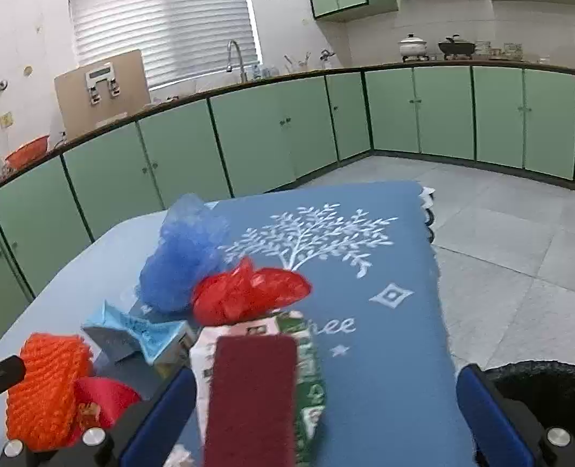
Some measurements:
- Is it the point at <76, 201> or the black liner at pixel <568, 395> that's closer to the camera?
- the black liner at pixel <568, 395>
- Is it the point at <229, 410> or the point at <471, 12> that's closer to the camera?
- the point at <229, 410>
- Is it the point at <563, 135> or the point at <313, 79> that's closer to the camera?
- the point at <563, 135>
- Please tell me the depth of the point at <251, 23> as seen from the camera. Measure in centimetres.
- 231 cm
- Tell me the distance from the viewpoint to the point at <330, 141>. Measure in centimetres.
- 239 cm
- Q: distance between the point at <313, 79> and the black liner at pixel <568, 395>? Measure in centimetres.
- 230 cm
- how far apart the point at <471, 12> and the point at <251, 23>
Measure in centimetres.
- 175 cm
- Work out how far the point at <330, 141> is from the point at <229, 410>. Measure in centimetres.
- 241 cm
